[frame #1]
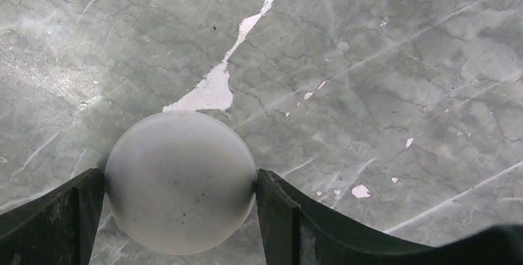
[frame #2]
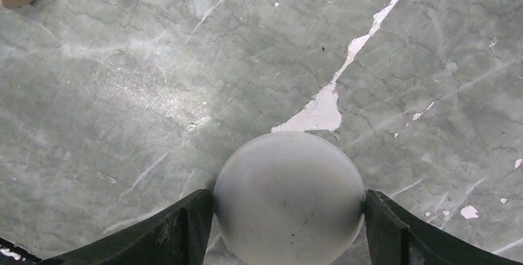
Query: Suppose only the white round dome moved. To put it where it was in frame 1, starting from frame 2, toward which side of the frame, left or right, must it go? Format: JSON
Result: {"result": "left"}
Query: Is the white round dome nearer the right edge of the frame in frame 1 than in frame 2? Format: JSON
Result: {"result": "no"}
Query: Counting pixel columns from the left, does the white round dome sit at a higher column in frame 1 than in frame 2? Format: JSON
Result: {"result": "no"}
